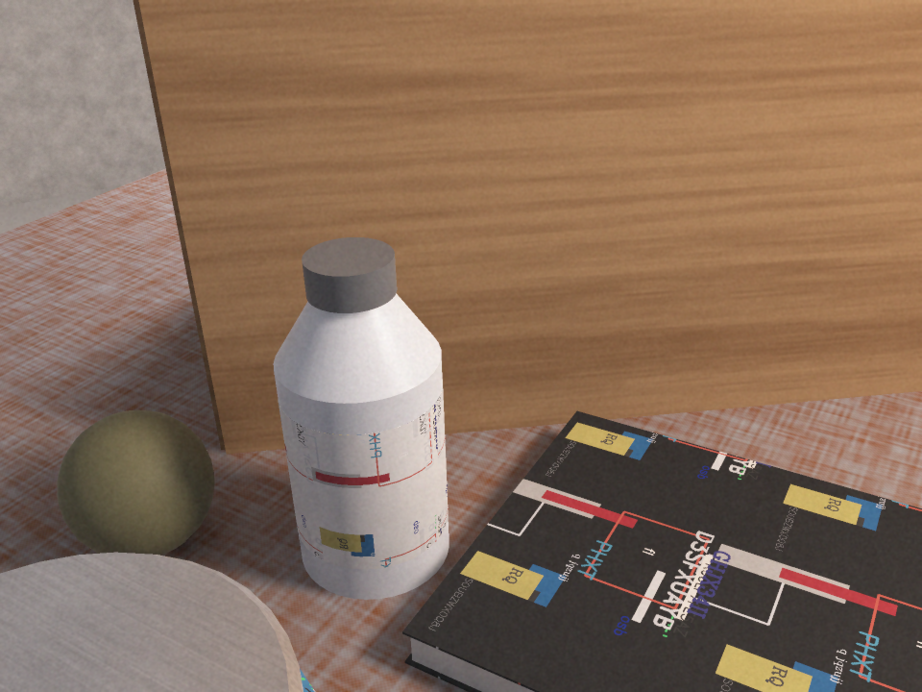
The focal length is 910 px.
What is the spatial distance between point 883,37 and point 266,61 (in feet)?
0.768

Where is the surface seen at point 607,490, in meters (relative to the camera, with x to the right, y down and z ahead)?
(0.058, 0.057, 0.361)

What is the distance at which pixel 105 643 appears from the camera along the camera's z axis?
154 millimetres

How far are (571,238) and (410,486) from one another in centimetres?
13.0

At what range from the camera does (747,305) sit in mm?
406

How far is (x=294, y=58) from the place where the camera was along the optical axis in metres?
0.330

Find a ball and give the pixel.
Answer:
(135, 483)

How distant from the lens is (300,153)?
34.8cm

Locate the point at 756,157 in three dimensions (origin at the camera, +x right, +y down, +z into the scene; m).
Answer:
(0.120, -0.076, 0.371)

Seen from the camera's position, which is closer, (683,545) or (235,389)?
(683,545)

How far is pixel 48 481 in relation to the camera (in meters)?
0.398

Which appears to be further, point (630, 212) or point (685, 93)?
point (630, 212)

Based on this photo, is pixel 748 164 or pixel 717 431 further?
pixel 717 431

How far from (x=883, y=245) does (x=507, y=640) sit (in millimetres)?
241

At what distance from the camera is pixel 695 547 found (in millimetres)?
332

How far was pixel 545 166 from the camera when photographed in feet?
1.188

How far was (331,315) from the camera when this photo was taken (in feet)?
0.960

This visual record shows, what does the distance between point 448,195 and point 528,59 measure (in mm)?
60
